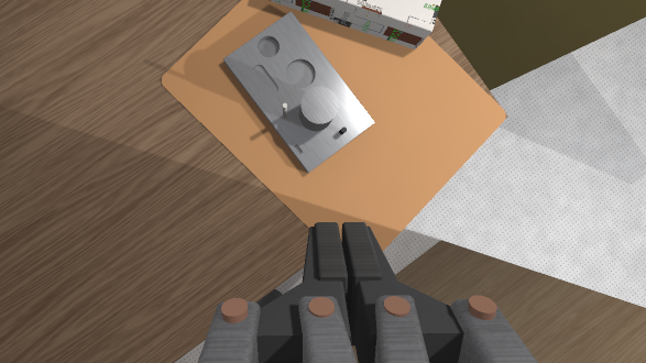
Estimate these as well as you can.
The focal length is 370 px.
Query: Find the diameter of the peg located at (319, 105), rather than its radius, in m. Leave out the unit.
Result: 0.042
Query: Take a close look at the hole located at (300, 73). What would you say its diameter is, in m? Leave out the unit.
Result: 0.037
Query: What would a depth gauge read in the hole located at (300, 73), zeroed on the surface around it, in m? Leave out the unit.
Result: 0.007
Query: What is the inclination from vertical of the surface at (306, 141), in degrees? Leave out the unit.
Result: 90
